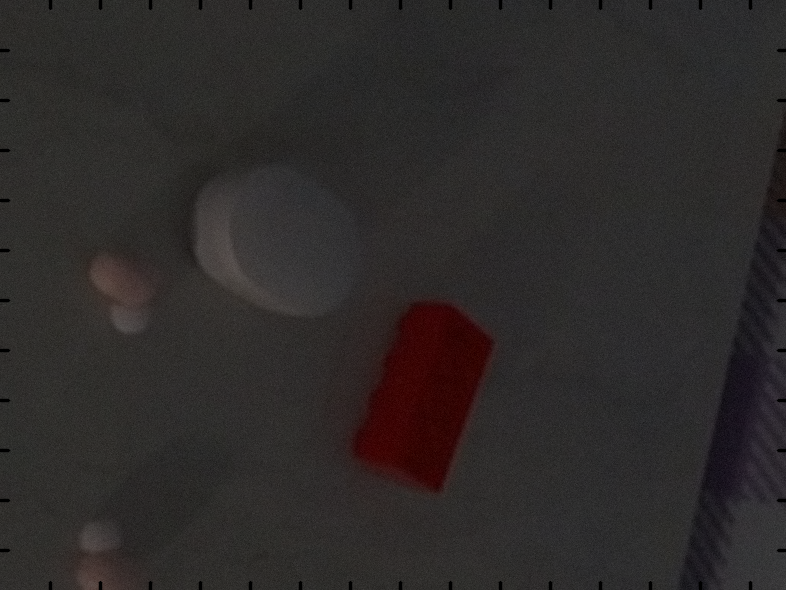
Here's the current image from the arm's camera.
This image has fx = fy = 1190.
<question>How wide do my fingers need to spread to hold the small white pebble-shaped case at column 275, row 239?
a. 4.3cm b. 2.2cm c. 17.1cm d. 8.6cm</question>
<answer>a</answer>
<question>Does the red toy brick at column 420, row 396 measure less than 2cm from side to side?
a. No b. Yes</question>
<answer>a</answer>
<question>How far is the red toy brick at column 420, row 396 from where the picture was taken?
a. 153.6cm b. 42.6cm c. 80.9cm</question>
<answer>b</answer>
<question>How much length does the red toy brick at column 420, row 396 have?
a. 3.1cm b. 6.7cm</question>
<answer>b</answer>
